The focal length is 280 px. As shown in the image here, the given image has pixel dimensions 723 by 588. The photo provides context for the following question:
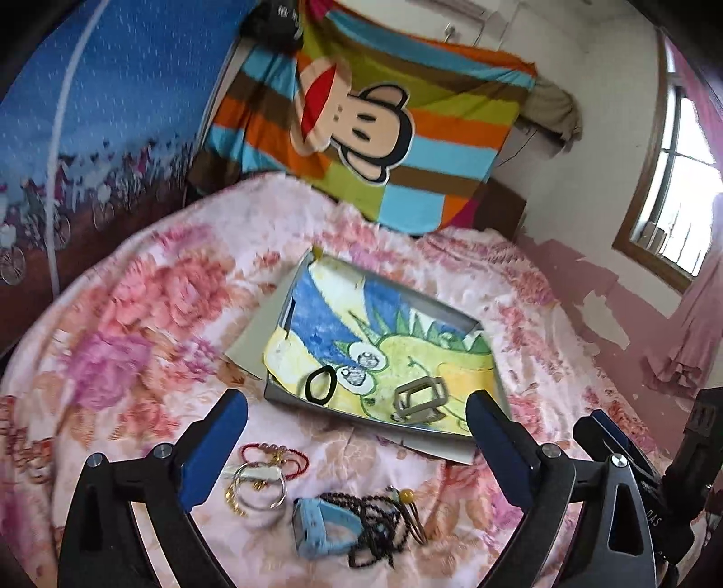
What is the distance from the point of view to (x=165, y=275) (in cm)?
32.5

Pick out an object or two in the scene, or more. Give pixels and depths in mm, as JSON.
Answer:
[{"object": "dinosaur drawing", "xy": [452, 376], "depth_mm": 415}, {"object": "floral blanket", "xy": [135, 317], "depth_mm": 259}, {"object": "tray", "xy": [289, 302], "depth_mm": 350}]

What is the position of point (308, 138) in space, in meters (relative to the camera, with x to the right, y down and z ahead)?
(-0.224, -0.811, 1.077)

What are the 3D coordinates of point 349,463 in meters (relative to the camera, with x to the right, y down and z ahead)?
(-0.007, 0.150, 0.254)

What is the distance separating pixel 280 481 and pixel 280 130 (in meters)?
1.318

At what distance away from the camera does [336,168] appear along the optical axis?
1.120m

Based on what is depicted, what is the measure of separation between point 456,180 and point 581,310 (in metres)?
0.919

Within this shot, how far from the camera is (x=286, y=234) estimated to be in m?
0.471

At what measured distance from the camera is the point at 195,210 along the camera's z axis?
480 millimetres

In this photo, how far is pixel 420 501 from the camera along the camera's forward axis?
0.847ft

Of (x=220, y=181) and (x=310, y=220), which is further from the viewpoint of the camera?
(x=220, y=181)

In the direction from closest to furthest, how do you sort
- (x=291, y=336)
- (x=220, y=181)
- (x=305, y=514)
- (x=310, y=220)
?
(x=305, y=514), (x=291, y=336), (x=310, y=220), (x=220, y=181)

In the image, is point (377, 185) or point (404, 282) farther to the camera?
point (377, 185)

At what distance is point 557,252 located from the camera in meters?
1.302

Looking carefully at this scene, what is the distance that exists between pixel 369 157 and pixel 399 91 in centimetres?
48.9

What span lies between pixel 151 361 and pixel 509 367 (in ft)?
2.088

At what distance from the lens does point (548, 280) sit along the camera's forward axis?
133.0 cm

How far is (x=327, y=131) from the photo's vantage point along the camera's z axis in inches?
44.59
